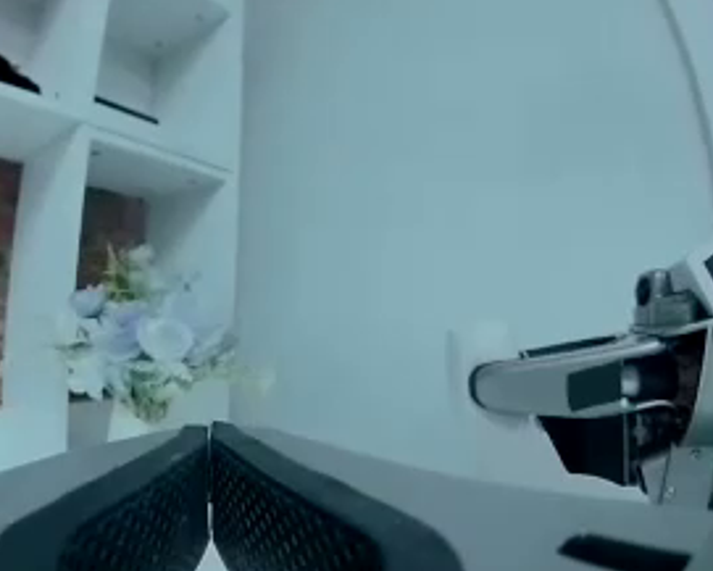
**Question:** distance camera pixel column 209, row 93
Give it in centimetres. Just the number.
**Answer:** 64.0

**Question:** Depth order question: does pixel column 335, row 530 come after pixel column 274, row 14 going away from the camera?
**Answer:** No

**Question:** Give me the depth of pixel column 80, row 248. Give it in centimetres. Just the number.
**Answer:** 62.5

